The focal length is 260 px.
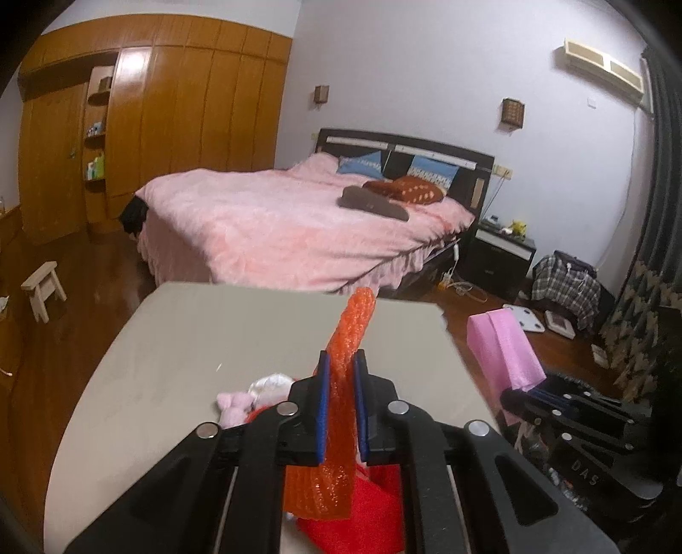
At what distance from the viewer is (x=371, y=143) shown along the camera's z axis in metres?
2.31

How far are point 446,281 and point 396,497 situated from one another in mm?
1730

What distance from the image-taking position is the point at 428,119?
1.91m

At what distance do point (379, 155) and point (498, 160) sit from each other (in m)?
1.12

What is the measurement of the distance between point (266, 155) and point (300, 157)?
553 mm

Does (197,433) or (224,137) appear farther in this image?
(224,137)

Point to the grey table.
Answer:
(192, 341)

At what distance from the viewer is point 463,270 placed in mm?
1852

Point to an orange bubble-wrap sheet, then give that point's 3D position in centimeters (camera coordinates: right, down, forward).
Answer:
(350, 337), at (0.5, 2.4, 13.3)

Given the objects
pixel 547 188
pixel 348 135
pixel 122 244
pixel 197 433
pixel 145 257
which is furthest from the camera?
pixel 348 135

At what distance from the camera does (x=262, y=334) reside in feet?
1.25

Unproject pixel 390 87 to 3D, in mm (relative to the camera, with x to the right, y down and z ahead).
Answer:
(492, -2021, 1982)

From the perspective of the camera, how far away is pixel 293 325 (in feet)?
1.34

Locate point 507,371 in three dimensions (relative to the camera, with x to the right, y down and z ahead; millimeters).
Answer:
(118, 57, 153)

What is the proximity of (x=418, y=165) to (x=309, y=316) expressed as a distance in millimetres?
2041

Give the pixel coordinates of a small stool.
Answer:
[44, 289]

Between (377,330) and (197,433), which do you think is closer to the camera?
(197,433)

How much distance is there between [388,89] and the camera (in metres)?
2.01

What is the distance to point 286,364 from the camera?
339mm

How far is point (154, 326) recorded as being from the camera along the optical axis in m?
0.35
